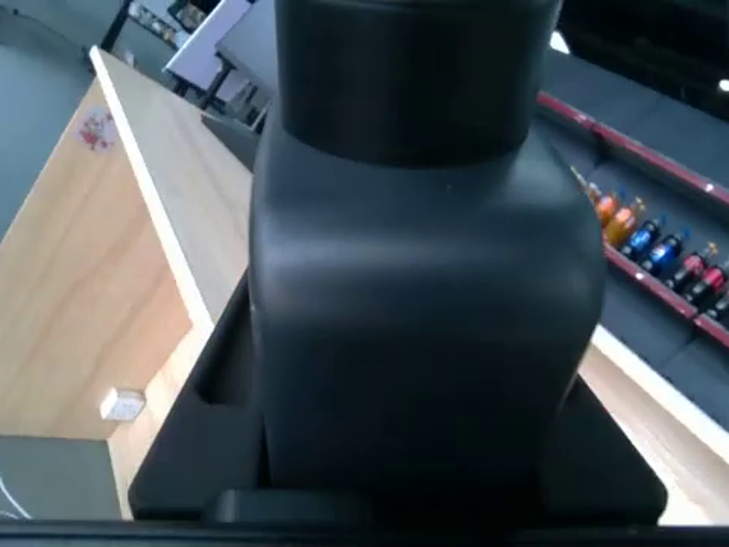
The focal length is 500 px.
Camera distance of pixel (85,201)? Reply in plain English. Looks like 99.3 cm.
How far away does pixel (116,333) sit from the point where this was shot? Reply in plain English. Close to 122.5 cm.
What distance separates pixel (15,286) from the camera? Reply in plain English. It's roughly 103.4 cm from the lens.
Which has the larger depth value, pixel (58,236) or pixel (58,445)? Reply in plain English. It would be pixel (58,445).
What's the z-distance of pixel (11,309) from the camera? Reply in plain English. I'd estimate 105.9 cm.
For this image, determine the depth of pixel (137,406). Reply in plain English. Roughly 136.9 cm.
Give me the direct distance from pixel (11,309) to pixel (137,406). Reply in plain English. roughly 45.2 cm
